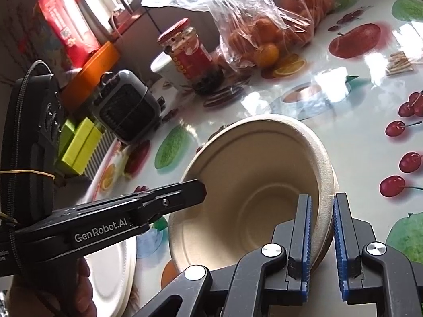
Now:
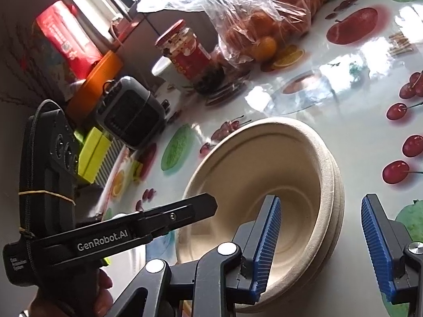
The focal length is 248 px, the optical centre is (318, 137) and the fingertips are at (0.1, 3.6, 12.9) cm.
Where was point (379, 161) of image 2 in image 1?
[377, 175]
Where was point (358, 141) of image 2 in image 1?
[356, 155]
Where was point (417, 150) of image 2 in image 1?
[413, 166]
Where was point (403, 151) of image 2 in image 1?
[400, 166]
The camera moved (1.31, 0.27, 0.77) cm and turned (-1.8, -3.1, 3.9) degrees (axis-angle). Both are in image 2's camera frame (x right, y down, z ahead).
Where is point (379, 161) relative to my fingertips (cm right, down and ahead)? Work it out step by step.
Same point in image 1: (377, 175)
Lens distortion: small
With the camera's turn undone = (377, 175) rotated by (1.8, 3.1, -3.9) degrees = (393, 163)
Disparity in x = 393 − 379 = 14 px
Pixels from centre = 393 − 318 = 75 px
Depth = (focal length × move right − pixels from centre × move ahead) / disparity = (248 × 1.31 − 75 × 0.77) / 14 = (324.88 − 57.75) / 14 = 267.13 / 14 = 19.1 cm
Right of the camera ≈ 4.9 cm
Down from the camera ≈ 1.9 cm
Offset = (right, down, depth) − fingertips = (4.9, 1.9, 19.1) − (0.1, 3.6, 12.9) = (4.8, -1.7, 6.2) cm
Between the fingers? no
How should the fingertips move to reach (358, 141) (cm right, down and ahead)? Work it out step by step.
Same point in image 1: (356, 155)
Lens distortion: small
With the camera's turn undone = (356, 155) rotated by (1.8, 3.1, -3.9) degrees = (371, 144)
Disparity in x = 371 − 358 = 13 px
Pixels from centre = 371 − 318 = 53 px
Depth = (focal length × move right − pixels from centre × move ahead) / disparity = (248 × 1.31 − 53 × 0.77) / 13 = (324.88 − 40.81) / 13 = 284.07 / 13 = 21.9 cm
Right of the camera = (x − centre x) × depth / focal length = (358 − 318) × 21.9 / 248 = 3.5 cm
Down from the camera = (y − centre y) × depth / focal length = (141 − 137) × 21.9 / 248 = 0.4 cm
Offset = (right, down, depth) − fingertips = (3.5, 0.4, 21.9) − (0.1, 3.6, 12.9) = (3.4, -3.2, 9.0) cm
Between the fingers? no
